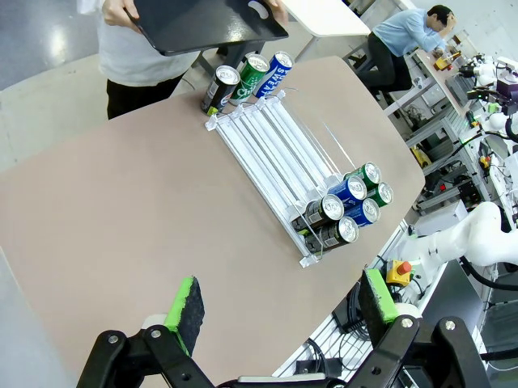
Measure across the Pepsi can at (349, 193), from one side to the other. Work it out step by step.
Actual span ≈ 5.4 cm
Edges: (342, 181), (356, 204)
Span in the image = √((356 - 342)² + (204 - 181)²) = 27 px
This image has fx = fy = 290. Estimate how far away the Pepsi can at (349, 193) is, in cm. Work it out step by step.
Depth = focal length · actual span / span in the image = 290 · 5.4 / 27 = 58.0 cm
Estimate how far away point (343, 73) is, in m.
0.982
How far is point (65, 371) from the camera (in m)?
0.340
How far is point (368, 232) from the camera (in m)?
0.745
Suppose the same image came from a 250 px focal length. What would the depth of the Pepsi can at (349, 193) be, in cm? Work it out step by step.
Depth = focal length · actual span / span in the image = 250 · 5.4 / 27 = 50.0 cm
